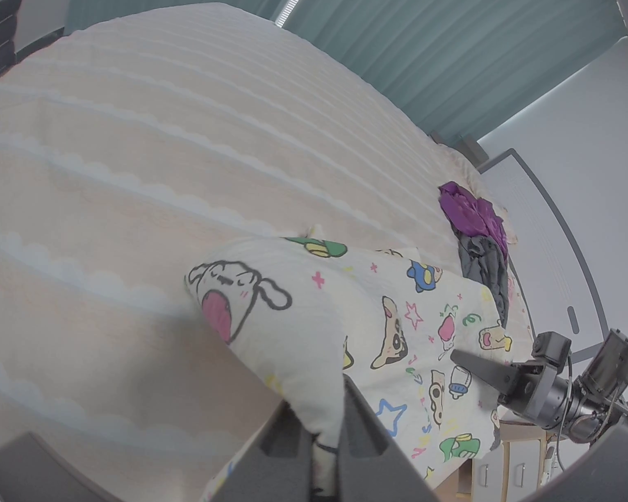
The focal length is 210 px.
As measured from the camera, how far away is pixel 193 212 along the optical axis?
0.476 feet

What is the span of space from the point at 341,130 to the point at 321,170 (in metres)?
0.168

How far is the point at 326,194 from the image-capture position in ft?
0.813

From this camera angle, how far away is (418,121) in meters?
1.447

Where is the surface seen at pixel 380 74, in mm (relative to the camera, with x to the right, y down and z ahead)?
(431, -1193, 1154)

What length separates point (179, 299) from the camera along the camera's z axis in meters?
0.114

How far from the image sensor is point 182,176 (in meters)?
0.155

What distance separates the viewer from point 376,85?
1.222 metres

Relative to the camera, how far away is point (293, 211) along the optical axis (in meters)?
0.205

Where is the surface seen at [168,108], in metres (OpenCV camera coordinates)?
(-0.155, -0.154, 0.177)

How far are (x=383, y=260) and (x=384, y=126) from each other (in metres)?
0.597

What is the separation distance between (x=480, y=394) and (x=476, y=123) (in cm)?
211.3

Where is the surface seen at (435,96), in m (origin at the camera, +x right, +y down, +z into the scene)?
(0.880, -1.164, 1.233)

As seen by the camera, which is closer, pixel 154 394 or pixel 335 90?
pixel 154 394

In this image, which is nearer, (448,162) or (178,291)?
(178,291)

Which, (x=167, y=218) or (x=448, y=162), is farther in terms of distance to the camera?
(x=448, y=162)

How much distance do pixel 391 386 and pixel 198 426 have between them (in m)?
0.111

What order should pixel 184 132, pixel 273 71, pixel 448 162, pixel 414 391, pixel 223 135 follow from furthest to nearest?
pixel 448 162
pixel 273 71
pixel 223 135
pixel 184 132
pixel 414 391

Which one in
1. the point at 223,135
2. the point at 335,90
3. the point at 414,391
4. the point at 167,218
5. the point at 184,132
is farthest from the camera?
the point at 335,90

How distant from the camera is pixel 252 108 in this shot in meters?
0.253

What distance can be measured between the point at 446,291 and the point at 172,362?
23.4 cm

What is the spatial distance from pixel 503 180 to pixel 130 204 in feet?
6.193

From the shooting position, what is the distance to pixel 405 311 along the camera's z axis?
5.99 inches
